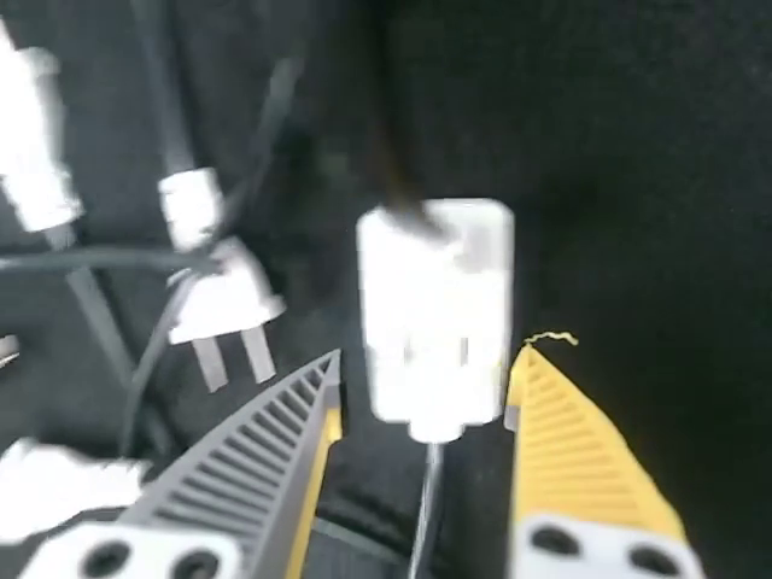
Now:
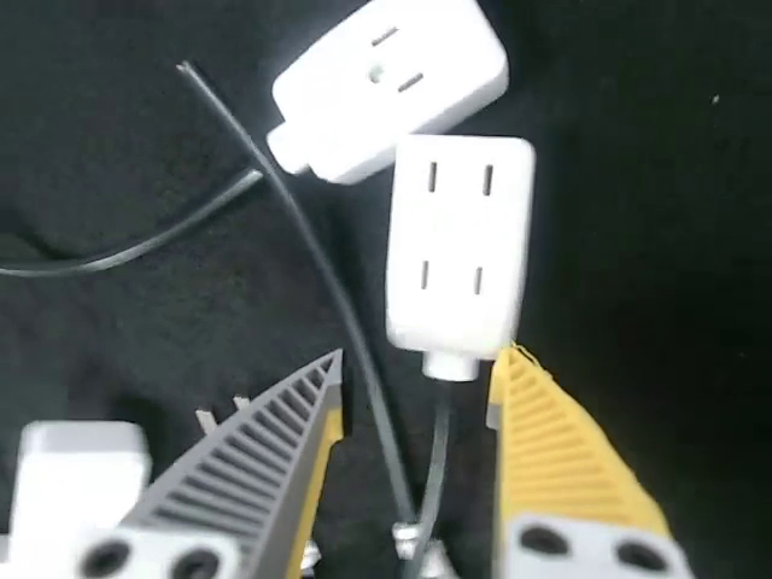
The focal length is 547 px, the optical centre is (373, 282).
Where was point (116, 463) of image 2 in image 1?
out of view
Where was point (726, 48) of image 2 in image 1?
out of view
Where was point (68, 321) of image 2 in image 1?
out of view
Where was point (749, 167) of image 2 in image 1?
out of view
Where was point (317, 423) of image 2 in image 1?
on the gripper
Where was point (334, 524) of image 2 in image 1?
[109, 178]
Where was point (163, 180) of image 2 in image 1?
out of view
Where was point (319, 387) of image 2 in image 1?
on the gripper
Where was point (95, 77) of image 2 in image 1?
out of view
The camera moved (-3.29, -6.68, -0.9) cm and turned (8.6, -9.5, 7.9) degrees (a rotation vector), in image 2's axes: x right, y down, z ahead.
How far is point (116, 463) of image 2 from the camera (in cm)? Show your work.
Same point in image 1: out of view, so can't triangulate
Depth ~ 15.4 cm
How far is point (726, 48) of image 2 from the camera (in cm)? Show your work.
Same point in image 1: out of view, so can't triangulate
Depth ~ 12.3 cm
